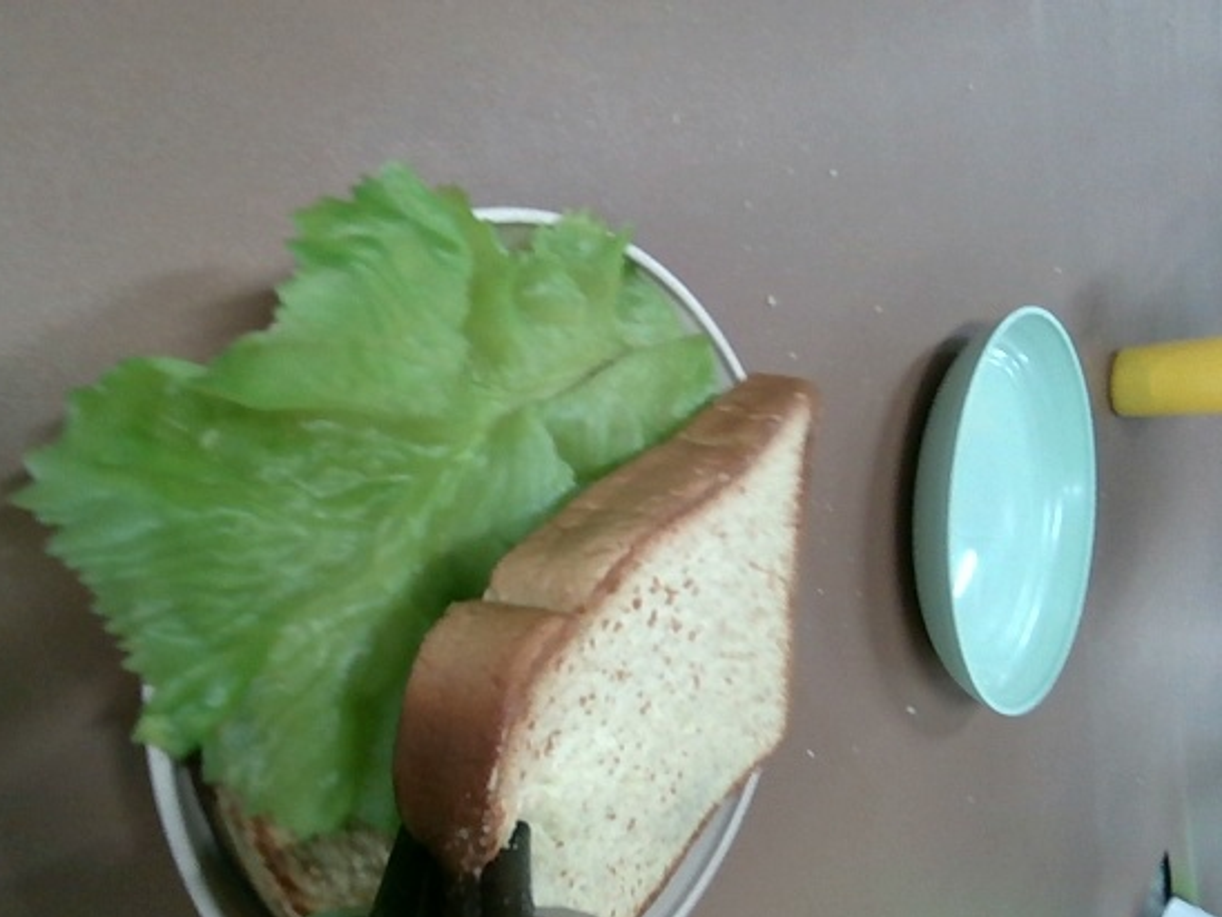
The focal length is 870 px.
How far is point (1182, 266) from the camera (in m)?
0.71
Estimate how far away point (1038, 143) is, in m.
0.48
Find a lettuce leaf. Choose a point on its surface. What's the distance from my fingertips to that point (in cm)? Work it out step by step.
Where the fingertips would meet: pixel (461, 871), depth ≈ 16.4 cm
Lettuce leaf: pixel (317, 500), depth ≈ 14.7 cm
Ahead = object depth − fingertip depth = 14.7 − 16.4 = -1.7 cm
Right of the fingertips ≈ -2.3 cm
Down from the fingertips ≈ -7.0 cm
Total distance = √(ahead² + right² + down²) = √((-1.7)² + (-2.3)² + (-7.0)²) = 7.6 cm
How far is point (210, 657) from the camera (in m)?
0.14
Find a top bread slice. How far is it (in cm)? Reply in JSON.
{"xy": [629, 645], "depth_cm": 16.7}
